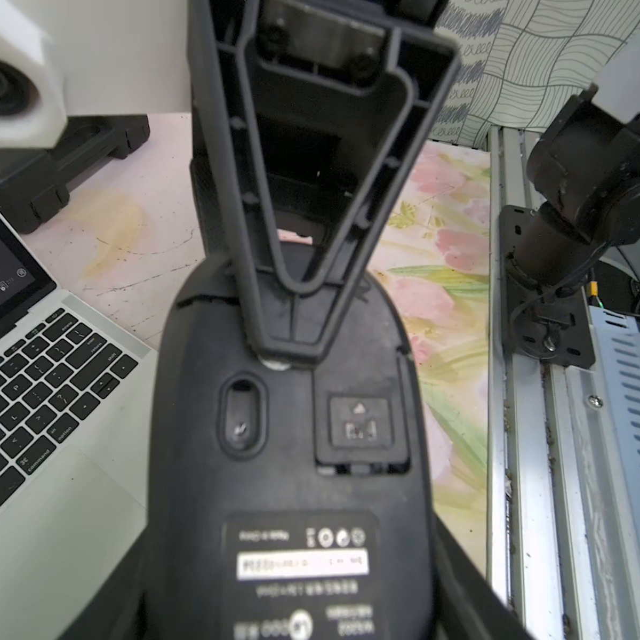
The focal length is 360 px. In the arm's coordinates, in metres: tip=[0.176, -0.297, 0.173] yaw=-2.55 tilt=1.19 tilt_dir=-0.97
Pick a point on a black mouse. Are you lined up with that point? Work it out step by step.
Black mouse: pixel (282, 442)
Going straight down, the gripper lands at: (289, 514)
Error right in the image ≈ 0.001 m
Error up in the image ≈ 0.001 m
Image right, in the arm's axes = (cos(yaw), sin(yaw)) = (cos(-2.55), sin(-2.55)) = (-0.830, -0.558)
Image up, in the arm's axes = (-sin(yaw), cos(yaw)) = (0.558, -0.830)
Move = error right · image right + error up · image up = 0.001 · (-0.830, -0.558) + 0.001 · (0.558, -0.830) = (0.000, -0.001) m
New position = tip + move = (0.176, -0.297) + (0.000, -0.001) = (0.176, -0.298) m
Distance to move = √(0.000² + (-0.001)²) = 0.001 m
Lined up (within 0.02 m)? 0.001 < 0.02, so yes
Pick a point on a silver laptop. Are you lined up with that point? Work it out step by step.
Silver laptop: pixel (22, 543)
Going straight down, the gripper lands at: (289, 514)
Error right in the image ≈ -0.167 m
Error up in the image ≈ 0.019 m (measured in the arm's xy plane; from this camera angle, the point appears below the landing spot)
Image right, in the arm's axes = (cos(yaw), sin(yaw)) = (cos(-2.55), sin(-2.55)) = (-0.830, -0.558)
Image up, in the arm's axes = (-sin(yaw), cos(yaw)) = (0.558, -0.830)
Move = error right · image right + error up · image up = -0.167 · (-0.830, -0.558) + 0.019 · (0.558, -0.830) = (0.149, 0.077) m
New position = tip + move = (0.176, -0.297) + (0.149, 0.077) = (0.325, -0.220) m
Distance to move = √(0.149² + 0.077²) = 0.168 m
Lined up (within 0.02 m)? 0.168 ≥ 0.02, so no
